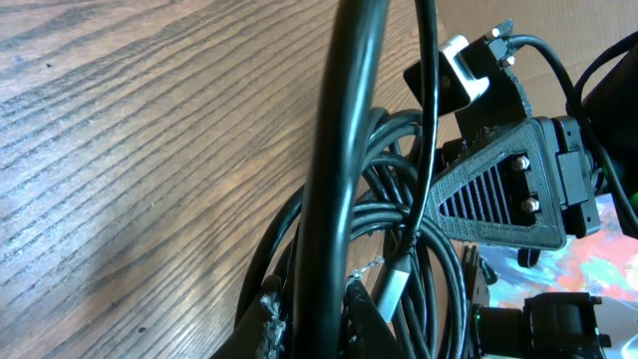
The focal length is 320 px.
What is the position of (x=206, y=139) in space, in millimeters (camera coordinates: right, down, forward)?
(-75, -27, 214)

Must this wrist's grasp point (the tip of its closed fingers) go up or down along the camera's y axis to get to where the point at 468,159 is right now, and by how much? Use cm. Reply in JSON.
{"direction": "up", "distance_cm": 4.4}

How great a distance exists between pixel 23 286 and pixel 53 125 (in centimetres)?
7.2

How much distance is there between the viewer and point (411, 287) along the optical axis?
13.5cm

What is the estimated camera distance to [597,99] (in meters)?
0.198

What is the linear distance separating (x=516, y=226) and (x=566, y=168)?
0.040 metres

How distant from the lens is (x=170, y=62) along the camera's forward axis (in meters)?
0.204

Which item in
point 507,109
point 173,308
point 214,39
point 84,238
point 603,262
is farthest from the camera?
point 603,262

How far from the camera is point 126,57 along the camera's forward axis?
183 mm

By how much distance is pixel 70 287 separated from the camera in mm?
145

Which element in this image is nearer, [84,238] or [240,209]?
[84,238]

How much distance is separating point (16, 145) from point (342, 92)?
6.18 inches

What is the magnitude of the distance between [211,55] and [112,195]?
0.394 feet

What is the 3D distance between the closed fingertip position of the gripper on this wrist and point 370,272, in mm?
249

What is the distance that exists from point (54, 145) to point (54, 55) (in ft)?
0.149

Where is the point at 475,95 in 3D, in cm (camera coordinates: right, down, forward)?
(9.6, -5.2, 19.9)

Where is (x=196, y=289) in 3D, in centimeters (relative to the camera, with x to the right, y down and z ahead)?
(-7.2, 6.4, 19.0)

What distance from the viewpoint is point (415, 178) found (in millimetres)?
128

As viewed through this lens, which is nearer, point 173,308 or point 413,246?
point 413,246

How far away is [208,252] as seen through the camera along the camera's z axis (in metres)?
0.200

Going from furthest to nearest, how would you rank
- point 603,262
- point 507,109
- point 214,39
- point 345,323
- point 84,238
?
point 603,262
point 214,39
point 507,109
point 84,238
point 345,323

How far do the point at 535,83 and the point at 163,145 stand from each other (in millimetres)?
829

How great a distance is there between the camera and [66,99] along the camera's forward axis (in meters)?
0.157

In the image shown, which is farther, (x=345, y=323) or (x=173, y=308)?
(x=173, y=308)

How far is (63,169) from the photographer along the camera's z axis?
0.151 m

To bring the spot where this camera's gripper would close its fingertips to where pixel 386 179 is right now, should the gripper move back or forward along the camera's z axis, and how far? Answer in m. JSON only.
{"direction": "forward", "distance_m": 0.031}

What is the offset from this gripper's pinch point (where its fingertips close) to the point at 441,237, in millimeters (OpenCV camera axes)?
(52, -9, 41)
